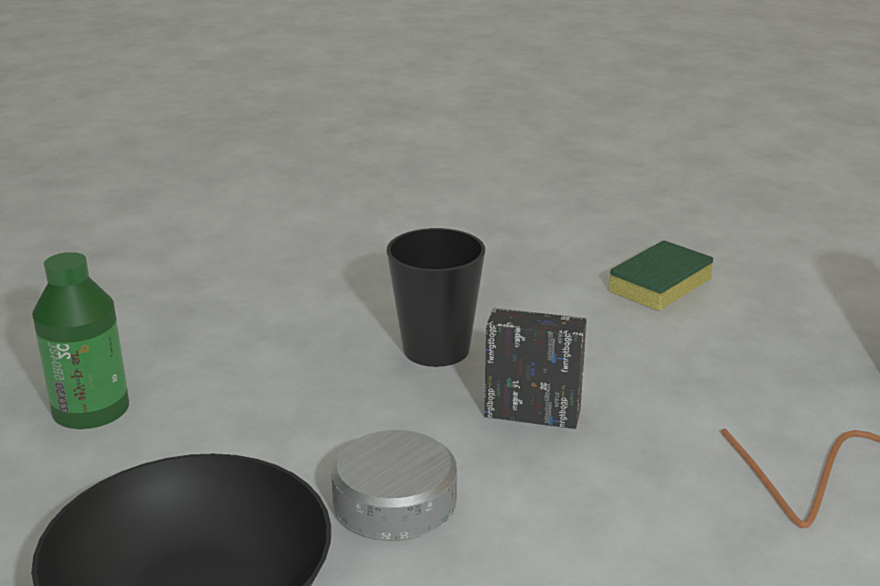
1. Taking the can near (x=394, y=484) as the reference, how far behind it is the spot at pixel (x=649, y=213) in depth in cm?
Roughly 46.9 cm
2. Taking the bottle near (x=79, y=346) as the reference, how far behind it is the sponge near (x=660, y=275) in depth in cm?
Roughly 20.4 cm
3. Taking the spot at pixel (x=289, y=494) as the reference, how far behind it is the spot at pixel (x=649, y=151) in depth in cm?
Roughly 63.7 cm
